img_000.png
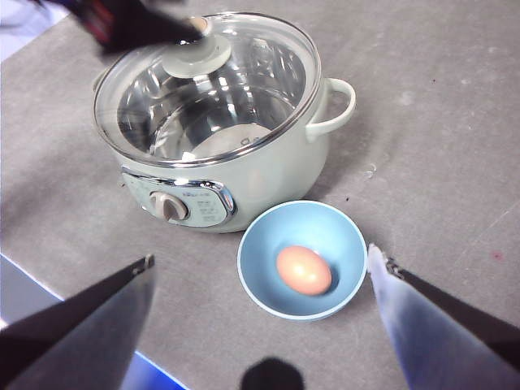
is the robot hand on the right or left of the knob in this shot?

Right.

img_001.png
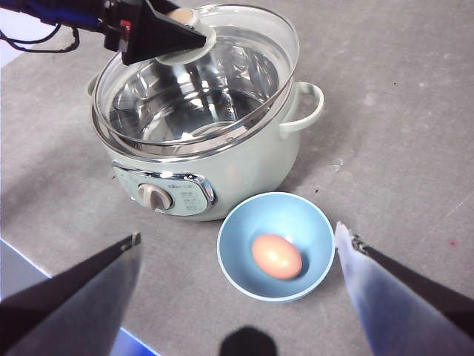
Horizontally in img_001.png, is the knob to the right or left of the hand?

Left.

